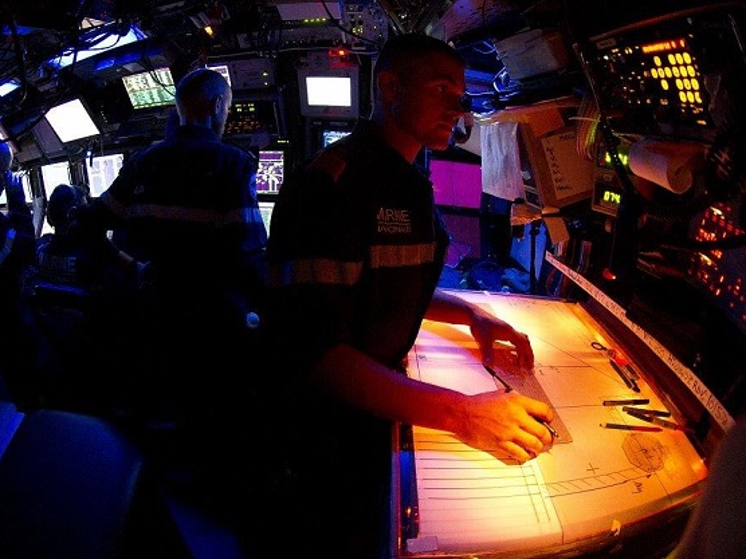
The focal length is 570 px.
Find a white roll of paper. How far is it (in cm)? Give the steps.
Pixel: (667, 162)
Edge pixels: (629, 156), (699, 168)
Span in the image = √((699 − 629)² + (168 − 156)²) = 71 px
Real span ≈ 20.2 cm
Distance from the camera = focal length × real span ÷ span in the image = 570 × 20.2 ÷ 71 = 162.2 cm
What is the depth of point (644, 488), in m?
1.50
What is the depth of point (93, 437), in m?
1.83
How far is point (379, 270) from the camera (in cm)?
194.0
